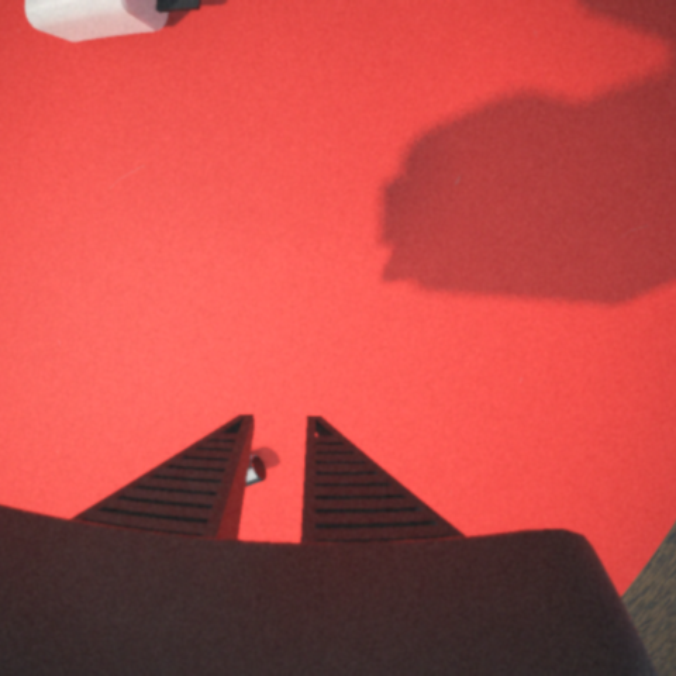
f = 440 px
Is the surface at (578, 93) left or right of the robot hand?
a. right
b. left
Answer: a
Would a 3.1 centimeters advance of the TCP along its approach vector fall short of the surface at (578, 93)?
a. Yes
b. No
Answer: a
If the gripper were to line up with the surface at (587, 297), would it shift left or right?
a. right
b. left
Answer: a
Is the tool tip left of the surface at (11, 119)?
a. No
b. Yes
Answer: a
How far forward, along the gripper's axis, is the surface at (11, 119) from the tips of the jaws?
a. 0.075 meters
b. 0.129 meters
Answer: a
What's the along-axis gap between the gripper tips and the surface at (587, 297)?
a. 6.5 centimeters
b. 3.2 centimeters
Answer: a
